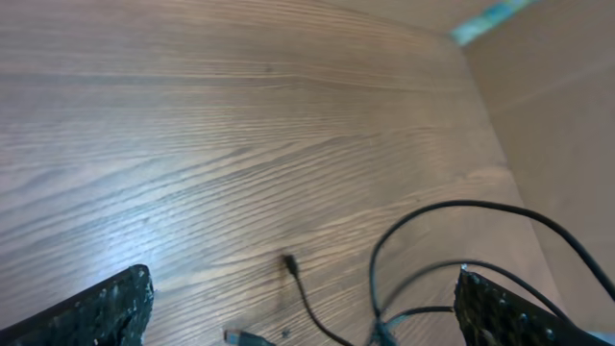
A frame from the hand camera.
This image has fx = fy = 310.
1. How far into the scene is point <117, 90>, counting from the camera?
31.5 cm
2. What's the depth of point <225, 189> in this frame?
35.3 cm
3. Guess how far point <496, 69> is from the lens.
83.7 cm
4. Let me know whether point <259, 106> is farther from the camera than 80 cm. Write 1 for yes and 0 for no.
0
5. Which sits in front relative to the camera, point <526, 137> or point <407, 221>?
point <407, 221>
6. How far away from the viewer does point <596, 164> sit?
70.5 cm
